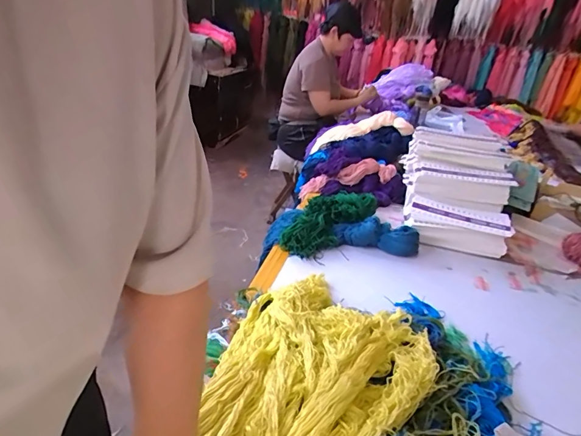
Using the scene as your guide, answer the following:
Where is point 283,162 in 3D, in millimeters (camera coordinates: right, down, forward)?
(-41, -325, 2326)

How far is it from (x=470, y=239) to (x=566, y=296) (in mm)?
246

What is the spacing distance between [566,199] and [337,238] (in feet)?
2.51

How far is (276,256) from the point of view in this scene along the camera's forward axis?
3.144ft

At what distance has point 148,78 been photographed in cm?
22.2

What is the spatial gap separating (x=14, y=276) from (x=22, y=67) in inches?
3.62

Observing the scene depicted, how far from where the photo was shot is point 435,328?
73.7cm

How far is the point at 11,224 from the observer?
0.568ft

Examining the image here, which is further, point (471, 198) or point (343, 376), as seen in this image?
point (471, 198)

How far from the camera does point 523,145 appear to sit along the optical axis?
2127 mm

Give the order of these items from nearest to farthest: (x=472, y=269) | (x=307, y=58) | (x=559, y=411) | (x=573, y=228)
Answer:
(x=559, y=411)
(x=472, y=269)
(x=573, y=228)
(x=307, y=58)

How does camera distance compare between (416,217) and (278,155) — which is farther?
(278,155)

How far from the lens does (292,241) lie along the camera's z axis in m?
0.95

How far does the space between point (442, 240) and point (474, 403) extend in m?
0.54

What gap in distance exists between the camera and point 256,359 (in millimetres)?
564

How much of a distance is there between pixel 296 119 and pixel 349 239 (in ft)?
4.39

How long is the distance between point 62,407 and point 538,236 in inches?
50.13

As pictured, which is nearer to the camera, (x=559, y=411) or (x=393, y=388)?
(x=393, y=388)

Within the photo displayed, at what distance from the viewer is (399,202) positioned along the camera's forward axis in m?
1.32

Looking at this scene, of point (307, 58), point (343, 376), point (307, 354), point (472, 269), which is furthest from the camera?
point (307, 58)

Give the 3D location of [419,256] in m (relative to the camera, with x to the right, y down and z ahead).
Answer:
(0.339, 0.102, 1.039)

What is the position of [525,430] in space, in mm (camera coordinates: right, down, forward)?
(358, 325, 602)

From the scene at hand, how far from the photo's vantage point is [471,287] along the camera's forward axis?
3.034 ft
